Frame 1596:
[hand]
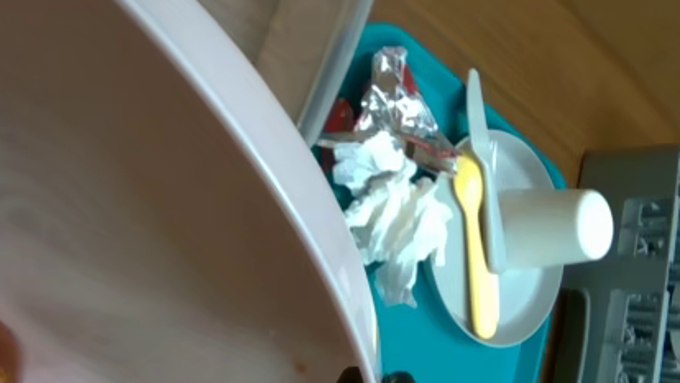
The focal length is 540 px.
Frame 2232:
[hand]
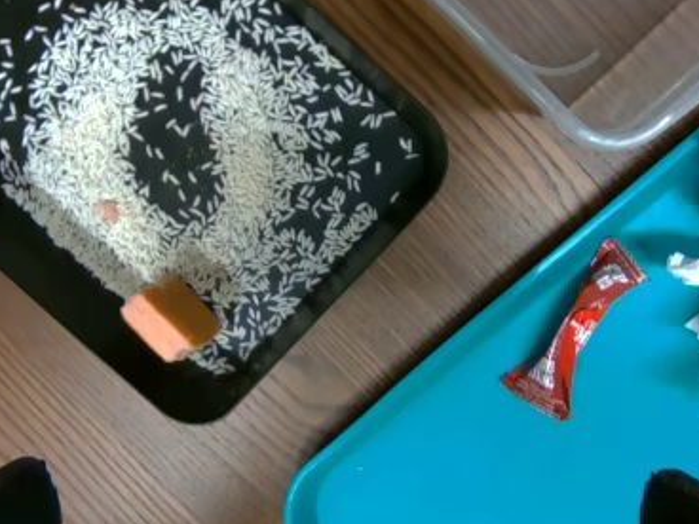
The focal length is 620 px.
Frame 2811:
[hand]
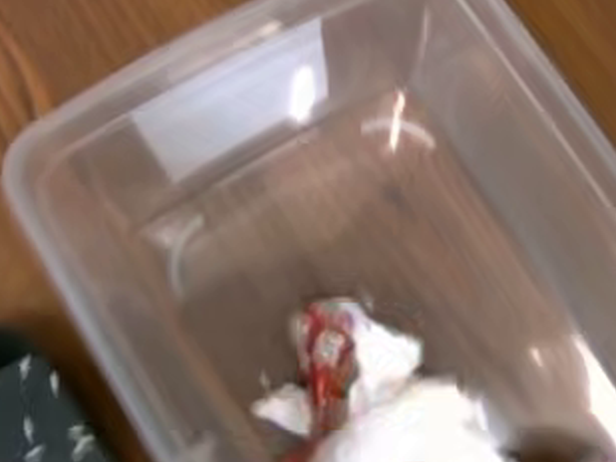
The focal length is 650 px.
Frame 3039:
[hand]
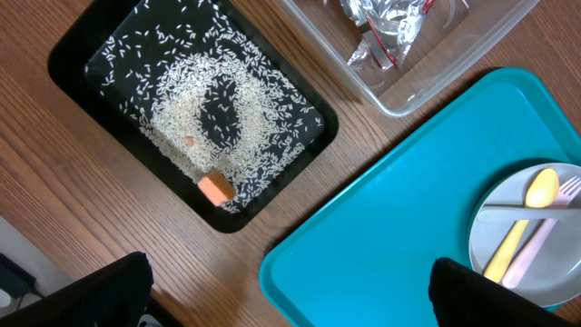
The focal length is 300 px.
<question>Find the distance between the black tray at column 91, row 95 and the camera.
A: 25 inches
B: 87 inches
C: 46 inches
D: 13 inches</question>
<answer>D: 13 inches</answer>
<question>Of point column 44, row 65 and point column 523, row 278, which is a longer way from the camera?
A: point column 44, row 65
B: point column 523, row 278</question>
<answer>B: point column 523, row 278</answer>
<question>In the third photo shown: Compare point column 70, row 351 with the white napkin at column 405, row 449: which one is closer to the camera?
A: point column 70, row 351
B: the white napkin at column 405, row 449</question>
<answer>B: the white napkin at column 405, row 449</answer>
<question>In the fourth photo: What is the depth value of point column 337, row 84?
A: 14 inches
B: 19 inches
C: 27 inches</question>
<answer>A: 14 inches</answer>
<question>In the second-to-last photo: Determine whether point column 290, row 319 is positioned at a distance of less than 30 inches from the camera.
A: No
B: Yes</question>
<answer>B: Yes</answer>
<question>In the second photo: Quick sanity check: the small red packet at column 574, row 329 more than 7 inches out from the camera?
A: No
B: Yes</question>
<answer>B: Yes</answer>
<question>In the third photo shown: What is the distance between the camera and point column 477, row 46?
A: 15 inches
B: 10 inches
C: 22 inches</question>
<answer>B: 10 inches</answer>
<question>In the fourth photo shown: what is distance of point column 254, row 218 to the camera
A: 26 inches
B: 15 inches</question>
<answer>B: 15 inches</answer>
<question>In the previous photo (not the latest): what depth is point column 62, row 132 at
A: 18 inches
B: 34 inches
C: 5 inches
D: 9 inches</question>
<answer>D: 9 inches</answer>
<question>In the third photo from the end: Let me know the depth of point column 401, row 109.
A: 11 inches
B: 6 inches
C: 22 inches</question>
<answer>A: 11 inches</answer>
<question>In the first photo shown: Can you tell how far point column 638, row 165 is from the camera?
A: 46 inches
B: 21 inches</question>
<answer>B: 21 inches</answer>
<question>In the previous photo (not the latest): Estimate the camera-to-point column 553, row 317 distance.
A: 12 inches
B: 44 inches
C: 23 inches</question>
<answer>A: 12 inches</answer>
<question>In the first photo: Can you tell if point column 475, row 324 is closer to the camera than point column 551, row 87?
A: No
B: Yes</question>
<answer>B: Yes</answer>
